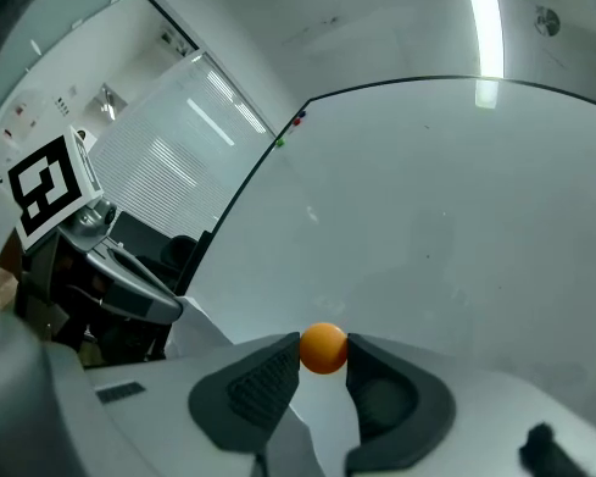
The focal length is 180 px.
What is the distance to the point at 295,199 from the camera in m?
0.337

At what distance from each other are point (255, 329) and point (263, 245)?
14.0 cm

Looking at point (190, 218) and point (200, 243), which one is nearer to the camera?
point (200, 243)

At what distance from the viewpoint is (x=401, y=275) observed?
0.583 ft

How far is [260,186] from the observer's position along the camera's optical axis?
440 millimetres

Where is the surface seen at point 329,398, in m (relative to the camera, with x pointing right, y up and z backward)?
(0.029, -0.169, -0.155)

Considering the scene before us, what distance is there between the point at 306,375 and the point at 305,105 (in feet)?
2.498

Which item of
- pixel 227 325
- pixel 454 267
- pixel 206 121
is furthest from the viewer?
pixel 206 121

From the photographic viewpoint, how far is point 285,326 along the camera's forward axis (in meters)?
0.223

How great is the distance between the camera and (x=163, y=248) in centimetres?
69.2

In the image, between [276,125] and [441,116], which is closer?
[441,116]

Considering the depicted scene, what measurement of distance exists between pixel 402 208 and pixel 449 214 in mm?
58

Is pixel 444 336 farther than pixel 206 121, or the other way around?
pixel 206 121

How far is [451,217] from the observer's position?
0.171 meters

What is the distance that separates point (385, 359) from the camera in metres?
0.066

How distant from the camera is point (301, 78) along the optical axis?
6.420 feet

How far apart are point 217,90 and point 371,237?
1983 mm

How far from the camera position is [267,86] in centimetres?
170.5

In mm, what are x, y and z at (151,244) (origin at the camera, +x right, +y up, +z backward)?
(-1110, -38, -1230)

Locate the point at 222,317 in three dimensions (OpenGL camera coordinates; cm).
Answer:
(-13.4, -13.6, -29.9)

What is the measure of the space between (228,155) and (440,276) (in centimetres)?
187.9

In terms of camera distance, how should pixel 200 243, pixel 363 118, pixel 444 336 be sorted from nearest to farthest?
pixel 444 336, pixel 363 118, pixel 200 243

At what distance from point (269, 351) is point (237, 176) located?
1.884 meters
